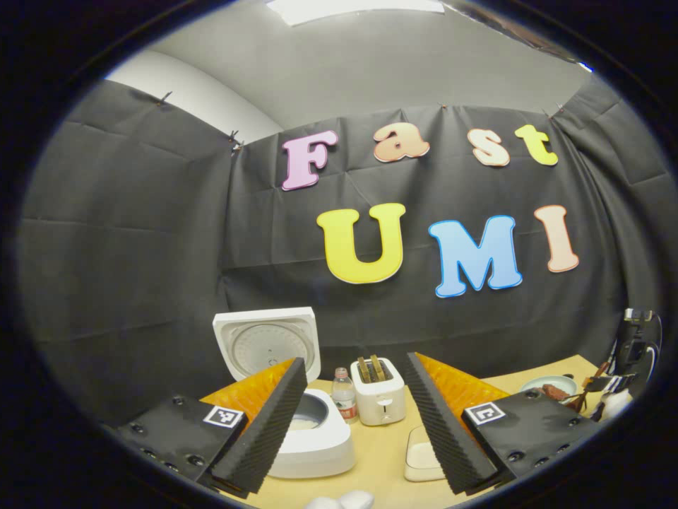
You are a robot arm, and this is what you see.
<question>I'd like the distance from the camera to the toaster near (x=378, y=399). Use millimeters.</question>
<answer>Around 483mm.</answer>
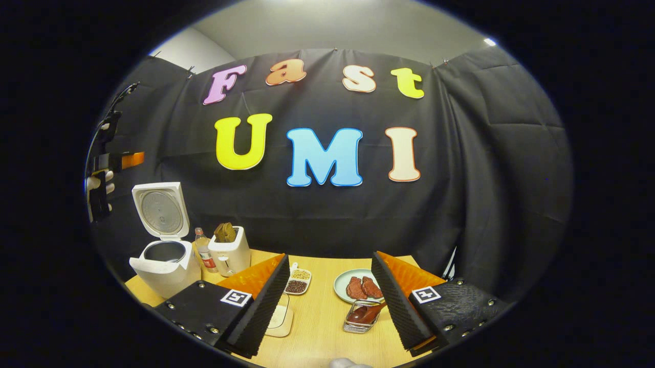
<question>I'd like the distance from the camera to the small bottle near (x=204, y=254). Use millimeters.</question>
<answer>Around 423mm.</answer>
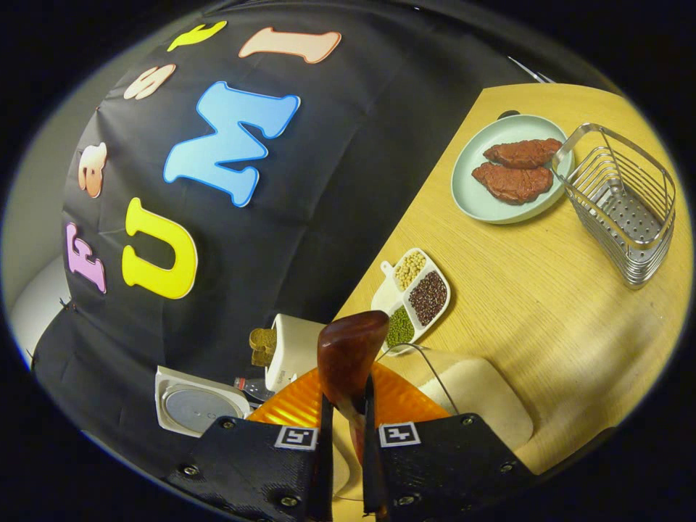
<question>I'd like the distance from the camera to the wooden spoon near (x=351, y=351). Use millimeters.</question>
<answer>Around 82mm.</answer>
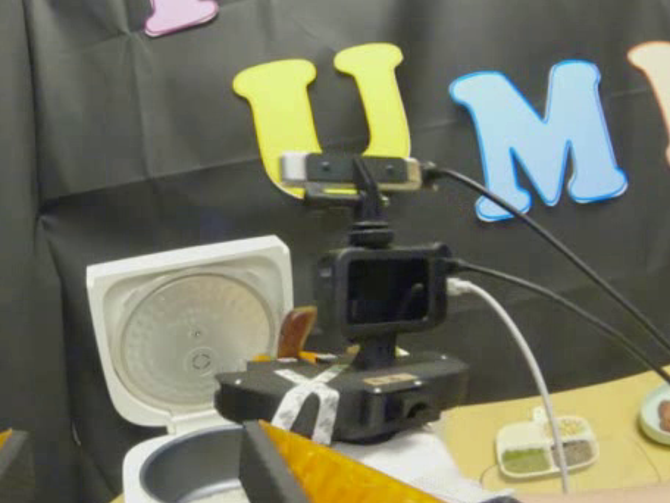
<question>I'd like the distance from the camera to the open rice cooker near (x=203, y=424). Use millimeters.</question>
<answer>Around 659mm.</answer>
